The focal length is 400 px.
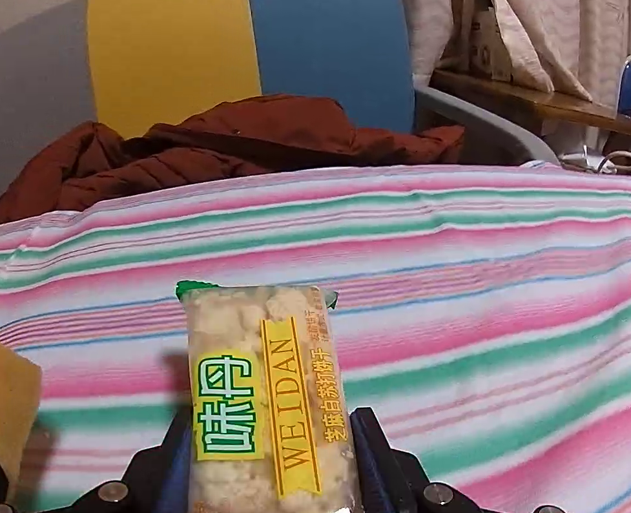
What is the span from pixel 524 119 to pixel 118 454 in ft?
3.144

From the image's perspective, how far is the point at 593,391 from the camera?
0.156 m

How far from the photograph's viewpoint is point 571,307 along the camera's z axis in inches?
8.32

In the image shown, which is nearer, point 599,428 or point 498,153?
point 599,428

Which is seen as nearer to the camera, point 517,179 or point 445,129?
point 517,179

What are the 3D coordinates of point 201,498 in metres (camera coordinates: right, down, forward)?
(-0.028, 0.060, 0.084)

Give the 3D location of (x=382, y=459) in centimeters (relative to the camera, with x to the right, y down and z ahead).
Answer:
(1.7, 4.9, 8.8)

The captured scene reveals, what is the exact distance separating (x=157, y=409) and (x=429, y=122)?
2.974ft

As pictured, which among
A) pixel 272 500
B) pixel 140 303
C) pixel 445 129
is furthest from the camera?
pixel 445 129

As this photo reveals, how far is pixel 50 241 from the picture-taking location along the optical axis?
11.45 inches

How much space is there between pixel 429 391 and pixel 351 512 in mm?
91

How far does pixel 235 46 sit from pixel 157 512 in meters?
0.887

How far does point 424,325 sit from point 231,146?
0.352 meters

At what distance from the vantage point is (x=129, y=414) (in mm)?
149

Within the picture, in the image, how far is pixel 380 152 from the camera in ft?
1.515

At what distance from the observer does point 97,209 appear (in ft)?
1.090

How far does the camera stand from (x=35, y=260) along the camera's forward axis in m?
0.266

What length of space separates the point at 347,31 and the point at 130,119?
52.4 cm

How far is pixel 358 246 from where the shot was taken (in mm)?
265

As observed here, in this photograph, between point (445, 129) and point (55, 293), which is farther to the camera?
point (445, 129)

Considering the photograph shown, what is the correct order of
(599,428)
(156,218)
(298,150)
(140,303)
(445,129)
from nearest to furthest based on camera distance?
(599,428) < (140,303) < (156,218) < (298,150) < (445,129)

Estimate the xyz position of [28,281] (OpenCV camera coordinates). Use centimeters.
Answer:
(-21.2, 1.2, 24.0)

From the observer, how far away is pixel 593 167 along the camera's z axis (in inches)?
31.58
